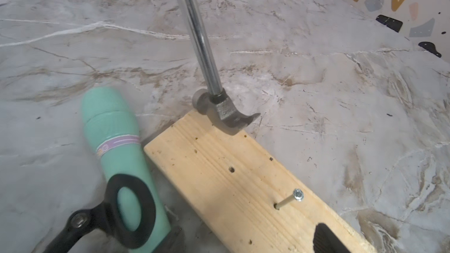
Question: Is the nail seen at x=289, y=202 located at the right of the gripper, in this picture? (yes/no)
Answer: Yes.

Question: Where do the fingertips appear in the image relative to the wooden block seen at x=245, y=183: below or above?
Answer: Below.

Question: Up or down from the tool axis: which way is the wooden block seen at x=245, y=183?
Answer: Down.

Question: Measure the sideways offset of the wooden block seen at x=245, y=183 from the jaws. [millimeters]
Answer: 3mm left.

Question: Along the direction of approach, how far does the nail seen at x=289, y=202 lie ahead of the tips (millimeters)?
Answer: About 51mm.

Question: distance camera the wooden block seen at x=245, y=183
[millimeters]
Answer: About 172mm.

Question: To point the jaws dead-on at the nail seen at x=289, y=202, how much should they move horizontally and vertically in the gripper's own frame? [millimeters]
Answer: 32mm right; 35mm down.

